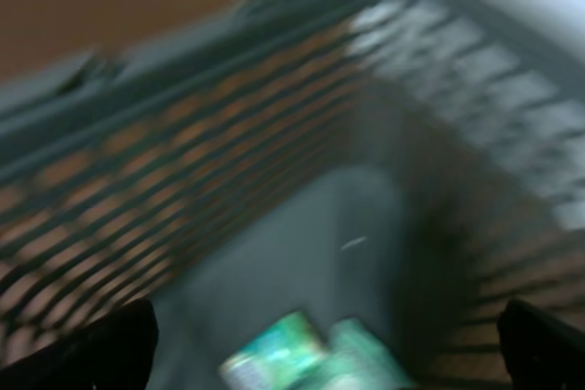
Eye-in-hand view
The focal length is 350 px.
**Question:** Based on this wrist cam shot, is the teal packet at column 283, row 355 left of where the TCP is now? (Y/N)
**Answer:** Y

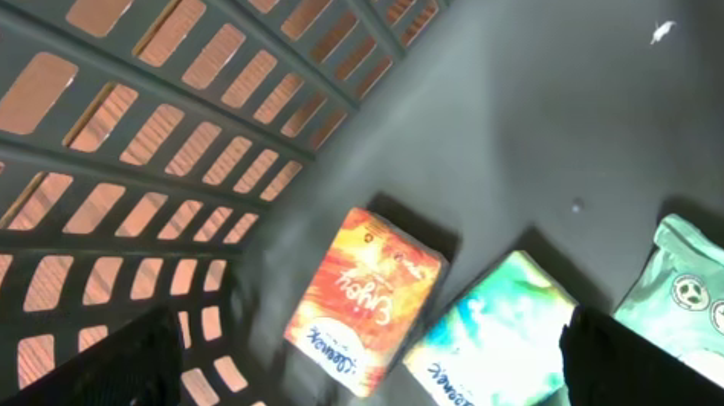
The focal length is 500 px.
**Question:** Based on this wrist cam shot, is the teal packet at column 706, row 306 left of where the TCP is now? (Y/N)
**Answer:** N

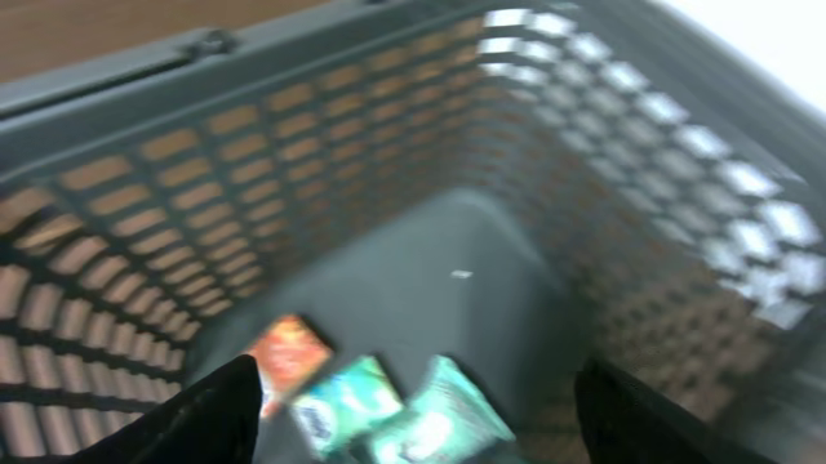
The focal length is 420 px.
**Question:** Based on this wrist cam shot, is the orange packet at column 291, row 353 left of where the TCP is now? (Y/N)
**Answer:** Y

